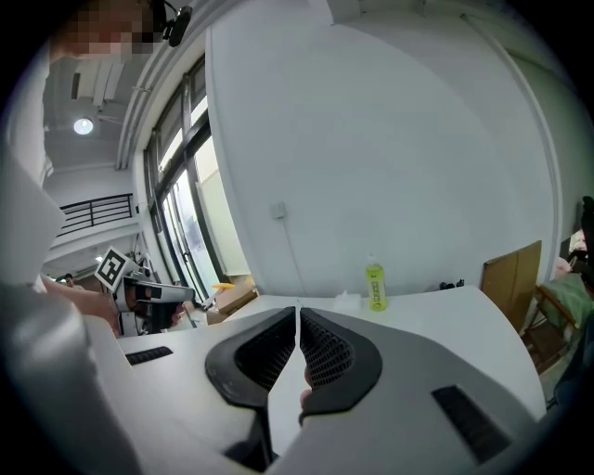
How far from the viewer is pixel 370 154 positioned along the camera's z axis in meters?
0.54

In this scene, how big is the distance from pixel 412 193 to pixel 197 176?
2.15 m

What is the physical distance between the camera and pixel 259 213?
0.83 m

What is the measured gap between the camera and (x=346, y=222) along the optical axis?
0.65m

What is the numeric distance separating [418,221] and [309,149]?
619 millimetres

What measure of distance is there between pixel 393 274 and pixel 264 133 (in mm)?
1044

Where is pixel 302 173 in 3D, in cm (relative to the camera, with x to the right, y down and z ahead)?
(1.7, -33.2, 68.1)

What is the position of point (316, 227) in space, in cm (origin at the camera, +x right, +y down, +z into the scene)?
(9.4, -5.6, 71.7)

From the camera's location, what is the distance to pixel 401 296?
47.4 cm

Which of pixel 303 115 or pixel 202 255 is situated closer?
pixel 303 115

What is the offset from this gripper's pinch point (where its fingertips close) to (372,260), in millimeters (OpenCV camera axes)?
(264, 22, 347)

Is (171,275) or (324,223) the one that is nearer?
(324,223)

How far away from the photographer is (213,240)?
1538mm

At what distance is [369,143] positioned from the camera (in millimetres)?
525

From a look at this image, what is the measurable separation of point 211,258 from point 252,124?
4.849ft

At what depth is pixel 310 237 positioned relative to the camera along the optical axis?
74.3 cm

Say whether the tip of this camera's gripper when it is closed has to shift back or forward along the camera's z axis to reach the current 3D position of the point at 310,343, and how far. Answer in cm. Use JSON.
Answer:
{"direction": "back", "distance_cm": 2.1}

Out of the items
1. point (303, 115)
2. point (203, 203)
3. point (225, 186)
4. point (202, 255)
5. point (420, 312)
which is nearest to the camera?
point (420, 312)

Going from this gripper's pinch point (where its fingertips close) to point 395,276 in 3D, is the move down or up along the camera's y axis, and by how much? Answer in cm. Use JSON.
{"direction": "down", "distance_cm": 13.8}

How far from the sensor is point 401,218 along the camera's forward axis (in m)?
0.55

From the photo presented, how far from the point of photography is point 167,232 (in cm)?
200.7

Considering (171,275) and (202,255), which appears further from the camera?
(171,275)

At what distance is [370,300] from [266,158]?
2.847ft

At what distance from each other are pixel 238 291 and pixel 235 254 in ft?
2.00

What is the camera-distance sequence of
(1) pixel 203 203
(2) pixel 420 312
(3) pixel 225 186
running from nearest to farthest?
(2) pixel 420 312, (3) pixel 225 186, (1) pixel 203 203

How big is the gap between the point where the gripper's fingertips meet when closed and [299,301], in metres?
0.65

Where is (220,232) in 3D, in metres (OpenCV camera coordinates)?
(-0.888, -0.071, 1.473)
